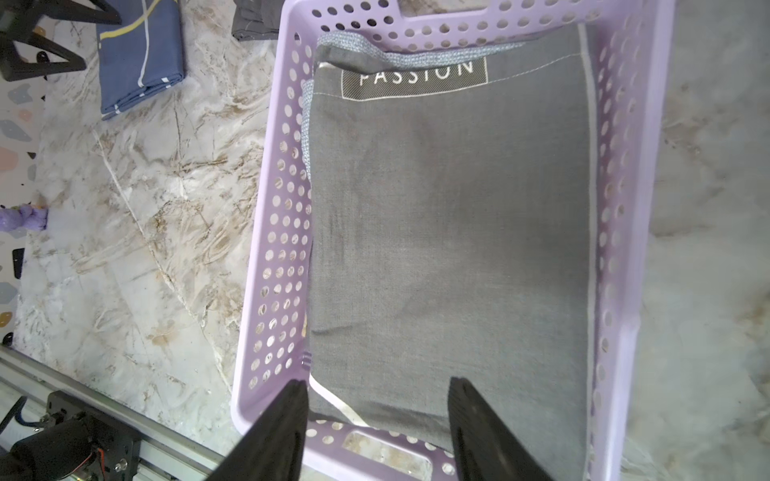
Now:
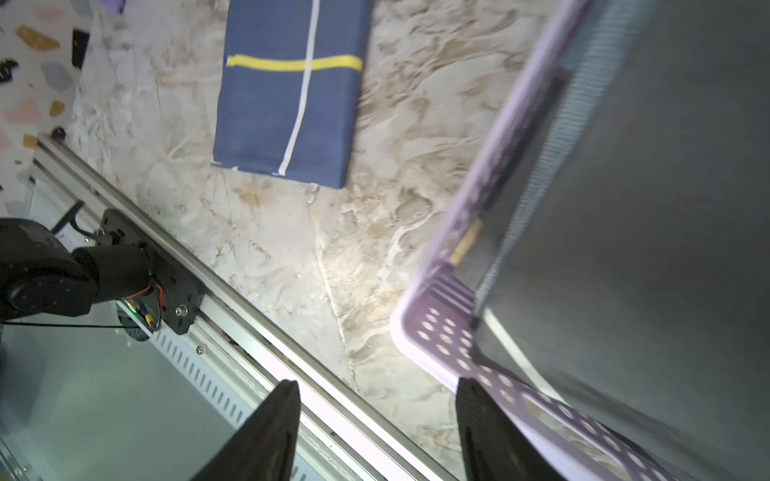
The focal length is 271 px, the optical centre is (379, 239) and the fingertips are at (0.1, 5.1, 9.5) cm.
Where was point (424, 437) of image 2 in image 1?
out of view
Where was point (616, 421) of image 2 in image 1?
[405, 427]
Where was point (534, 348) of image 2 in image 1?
[345, 390]
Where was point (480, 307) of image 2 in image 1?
[308, 374]
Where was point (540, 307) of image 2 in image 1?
[336, 358]
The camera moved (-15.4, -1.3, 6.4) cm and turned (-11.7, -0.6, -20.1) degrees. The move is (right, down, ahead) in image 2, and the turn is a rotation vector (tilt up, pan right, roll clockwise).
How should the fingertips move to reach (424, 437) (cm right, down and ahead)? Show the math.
In image 1: out of view, so can't triangulate
Depth ≈ 25.4 cm
Right of the camera ≈ 4.2 cm
Down from the camera ≈ 17.3 cm
From the fingertips = (right, down, depth) − fingertips = (4.2, 17.3, 25.4) − (0.1, 5.1, 9.5) = (4.1, 12.2, 15.9) cm
Between the fingers? no
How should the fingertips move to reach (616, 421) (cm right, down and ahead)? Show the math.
In image 1: (405, 427)
Lens distortion: small
Without the rotation = (405, 427) rotated by (11.7, 0.6, 20.1) degrees = (355, 353)
Shift in x = 355 − 616 = -261 px
Pixels from centre = 355 − 379 = -24 px
Depth = (focal length × move right − pixels from centre × move ahead) / shift = (271 × (-15.4) − (-24) × 6.4) / (-261) = (-4173.4 − (-153.6)) / (-261) = -4019.8 / (-261) = 15.4 cm
Right of the camera ≈ 13.5 cm
Down from the camera ≈ 9.7 cm
From the fingertips = (right, down, depth) − fingertips = (13.5, 9.7, 15.4) − (0.1, 5.1, 9.5) = (13.4, 4.6, 5.9) cm
Between the fingers? no
